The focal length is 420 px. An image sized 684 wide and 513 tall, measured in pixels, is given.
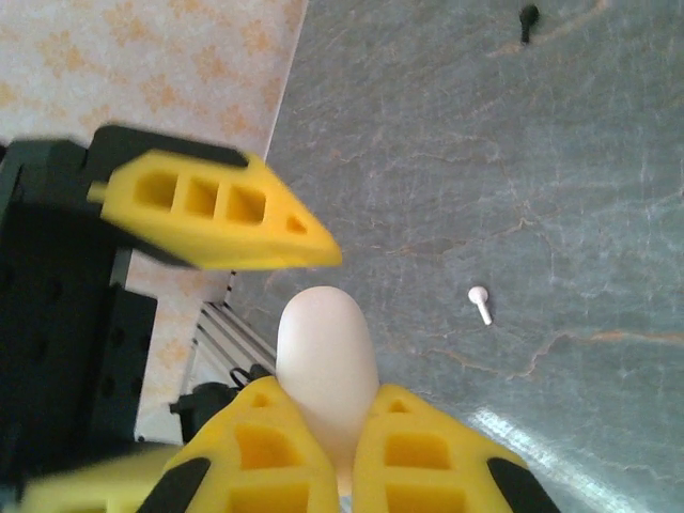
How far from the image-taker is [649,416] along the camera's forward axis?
0.27 meters

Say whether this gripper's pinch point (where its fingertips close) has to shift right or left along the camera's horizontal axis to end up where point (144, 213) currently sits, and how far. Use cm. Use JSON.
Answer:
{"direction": "left", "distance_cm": 5.1}

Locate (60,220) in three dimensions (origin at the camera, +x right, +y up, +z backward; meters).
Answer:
(-0.075, 0.008, -0.109)

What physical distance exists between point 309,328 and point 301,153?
0.54m

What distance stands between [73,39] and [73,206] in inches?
23.55

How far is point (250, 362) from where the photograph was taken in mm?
614

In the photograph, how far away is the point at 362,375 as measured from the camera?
0.09 meters

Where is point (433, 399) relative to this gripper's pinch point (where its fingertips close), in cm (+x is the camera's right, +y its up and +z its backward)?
(8.0, -9.9, -29.0)

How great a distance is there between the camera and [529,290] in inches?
13.09

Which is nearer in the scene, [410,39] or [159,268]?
[410,39]

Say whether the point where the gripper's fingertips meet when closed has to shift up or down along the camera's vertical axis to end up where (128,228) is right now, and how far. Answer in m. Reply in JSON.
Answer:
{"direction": "up", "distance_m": 0.042}

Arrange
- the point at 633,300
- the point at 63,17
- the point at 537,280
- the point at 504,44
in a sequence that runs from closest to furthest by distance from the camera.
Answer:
1. the point at 633,300
2. the point at 537,280
3. the point at 504,44
4. the point at 63,17

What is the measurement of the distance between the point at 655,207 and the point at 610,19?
152 mm

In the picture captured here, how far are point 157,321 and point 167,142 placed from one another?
2.251 feet

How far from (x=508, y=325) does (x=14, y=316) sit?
324 millimetres

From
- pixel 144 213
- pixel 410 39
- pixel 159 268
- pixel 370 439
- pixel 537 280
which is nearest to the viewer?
pixel 370 439

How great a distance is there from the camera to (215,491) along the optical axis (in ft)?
0.18

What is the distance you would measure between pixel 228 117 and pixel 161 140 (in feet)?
2.10

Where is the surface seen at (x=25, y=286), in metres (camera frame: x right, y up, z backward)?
(-0.082, -0.009, -0.105)

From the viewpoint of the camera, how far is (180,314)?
0.75 meters

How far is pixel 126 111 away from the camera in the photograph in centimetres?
60.9

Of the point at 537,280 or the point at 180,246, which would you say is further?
the point at 537,280

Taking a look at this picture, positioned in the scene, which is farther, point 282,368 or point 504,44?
point 504,44

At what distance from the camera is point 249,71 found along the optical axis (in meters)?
0.71

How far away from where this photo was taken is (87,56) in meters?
0.56

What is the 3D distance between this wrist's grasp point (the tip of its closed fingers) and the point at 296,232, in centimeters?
4.8

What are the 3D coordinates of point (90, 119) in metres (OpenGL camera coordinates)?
(-0.361, 0.188, -0.583)
